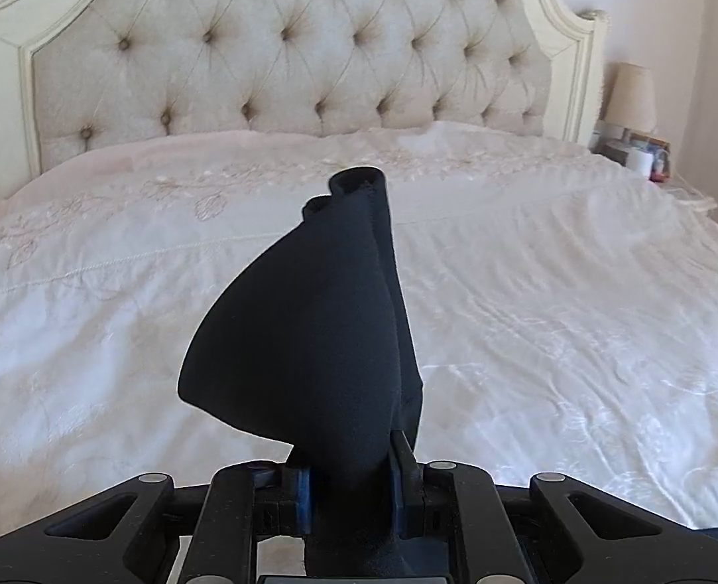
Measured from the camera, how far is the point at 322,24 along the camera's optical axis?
94.3cm

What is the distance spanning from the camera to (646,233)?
0.928 metres

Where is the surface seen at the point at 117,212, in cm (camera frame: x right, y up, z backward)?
(-33.0, 11.4, -61.3)

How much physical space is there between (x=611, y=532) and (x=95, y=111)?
990 millimetres

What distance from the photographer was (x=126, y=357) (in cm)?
48.3

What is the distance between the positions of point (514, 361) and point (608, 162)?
2.848 ft

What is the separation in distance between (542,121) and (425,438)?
4.242 feet

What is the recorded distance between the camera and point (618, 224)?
0.908 meters

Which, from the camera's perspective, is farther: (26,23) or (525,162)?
(525,162)

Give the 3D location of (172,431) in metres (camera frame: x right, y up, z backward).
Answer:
(-0.167, -0.123, -0.408)

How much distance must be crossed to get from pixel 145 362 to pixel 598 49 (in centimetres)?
164.4

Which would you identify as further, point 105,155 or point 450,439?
point 105,155

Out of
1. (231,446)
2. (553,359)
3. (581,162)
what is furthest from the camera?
(581,162)

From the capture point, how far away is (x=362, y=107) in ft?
3.540

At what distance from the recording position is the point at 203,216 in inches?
25.21

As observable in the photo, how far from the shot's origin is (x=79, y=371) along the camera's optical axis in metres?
0.451

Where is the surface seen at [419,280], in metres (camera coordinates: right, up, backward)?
(0.082, 0.016, -0.659)

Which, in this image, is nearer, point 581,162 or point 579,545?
point 579,545

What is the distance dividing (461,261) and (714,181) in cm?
197.8

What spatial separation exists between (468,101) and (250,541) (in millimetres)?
1300

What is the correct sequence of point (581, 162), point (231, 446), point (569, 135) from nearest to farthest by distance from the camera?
point (231, 446)
point (581, 162)
point (569, 135)

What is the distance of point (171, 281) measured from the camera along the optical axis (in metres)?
0.567

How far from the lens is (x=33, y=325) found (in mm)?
477
